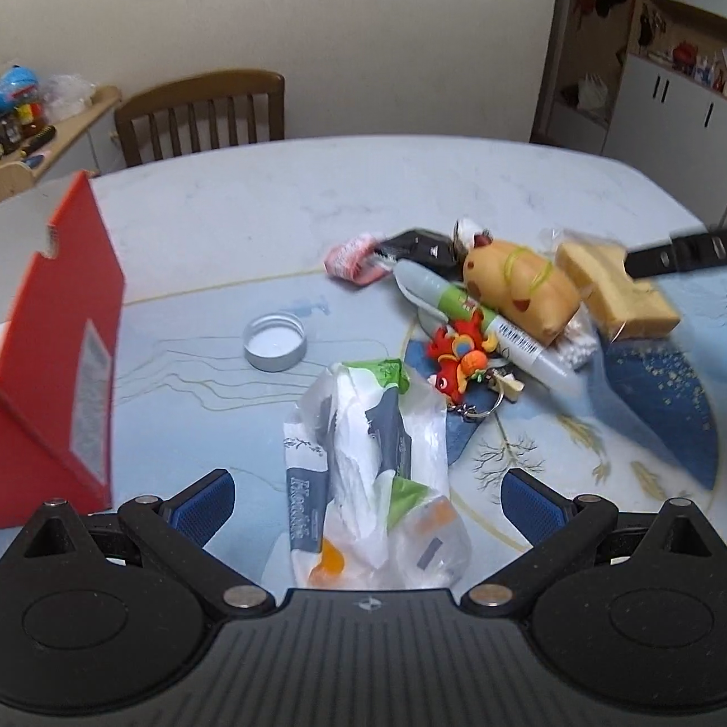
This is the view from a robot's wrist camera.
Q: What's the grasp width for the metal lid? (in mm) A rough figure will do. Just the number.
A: 41
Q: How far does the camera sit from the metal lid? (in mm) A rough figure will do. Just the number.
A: 263
